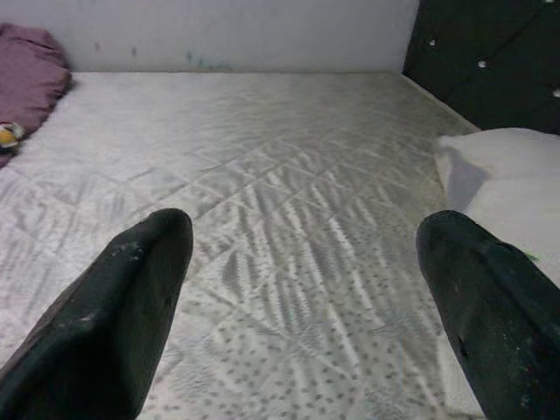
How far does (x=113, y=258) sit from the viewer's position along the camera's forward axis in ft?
0.226

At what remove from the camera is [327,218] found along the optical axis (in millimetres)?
657

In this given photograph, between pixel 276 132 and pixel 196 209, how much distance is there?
35.4 cm

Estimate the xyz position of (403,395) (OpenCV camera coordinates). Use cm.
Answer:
(14.1, 21.5, 41.3)

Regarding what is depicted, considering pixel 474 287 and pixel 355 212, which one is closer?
pixel 474 287

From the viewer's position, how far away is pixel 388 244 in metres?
0.614

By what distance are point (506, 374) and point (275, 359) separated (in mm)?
406

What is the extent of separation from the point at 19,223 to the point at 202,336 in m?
0.385

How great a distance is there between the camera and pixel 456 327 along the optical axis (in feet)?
0.267

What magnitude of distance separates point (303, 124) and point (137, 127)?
1.370 ft

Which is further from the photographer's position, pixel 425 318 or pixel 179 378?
pixel 425 318

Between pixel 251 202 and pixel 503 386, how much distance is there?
0.621 m

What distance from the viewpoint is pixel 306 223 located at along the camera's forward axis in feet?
2.104

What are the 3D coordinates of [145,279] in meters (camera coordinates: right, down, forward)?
(-0.027, 0.014, 0.070)

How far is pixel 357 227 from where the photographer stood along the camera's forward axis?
644mm

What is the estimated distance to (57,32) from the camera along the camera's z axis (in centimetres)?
107.0

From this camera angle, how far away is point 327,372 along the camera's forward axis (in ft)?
1.405

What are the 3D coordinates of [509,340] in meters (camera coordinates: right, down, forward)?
(0.040, 0.023, 0.062)

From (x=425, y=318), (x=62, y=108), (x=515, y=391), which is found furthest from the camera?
(x=62, y=108)

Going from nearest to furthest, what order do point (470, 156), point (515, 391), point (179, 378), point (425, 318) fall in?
point (515, 391)
point (179, 378)
point (425, 318)
point (470, 156)

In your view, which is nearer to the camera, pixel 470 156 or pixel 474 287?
pixel 474 287

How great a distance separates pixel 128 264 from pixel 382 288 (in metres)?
0.514

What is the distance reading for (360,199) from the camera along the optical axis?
28.10 inches
